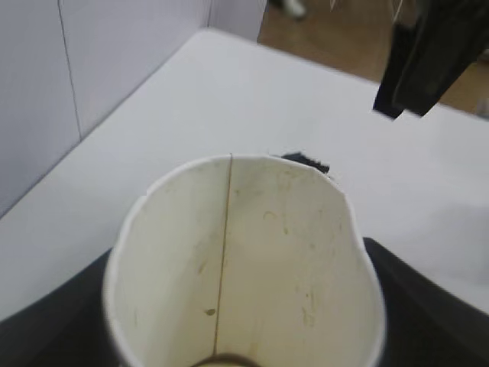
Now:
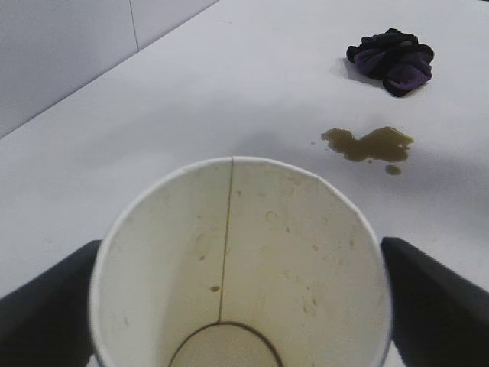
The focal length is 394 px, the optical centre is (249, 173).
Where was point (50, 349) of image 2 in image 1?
on the gripper
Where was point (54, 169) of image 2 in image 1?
out of view
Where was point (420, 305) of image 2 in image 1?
on the gripper
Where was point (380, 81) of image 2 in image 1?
hidden
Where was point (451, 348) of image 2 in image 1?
on the gripper
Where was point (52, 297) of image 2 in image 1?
on the gripper
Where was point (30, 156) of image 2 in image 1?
out of view
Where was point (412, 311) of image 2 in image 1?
on the gripper
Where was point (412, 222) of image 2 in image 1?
out of view
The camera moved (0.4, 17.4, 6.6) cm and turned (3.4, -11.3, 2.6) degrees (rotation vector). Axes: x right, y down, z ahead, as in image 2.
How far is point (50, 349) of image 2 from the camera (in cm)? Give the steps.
In image 1: it moves with the camera, so can't triangulate
Depth by eye ≈ 8.8 cm
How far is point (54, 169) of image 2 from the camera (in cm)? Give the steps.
In image 1: out of view, so can't triangulate
Depth by eye ≈ 28.5 cm
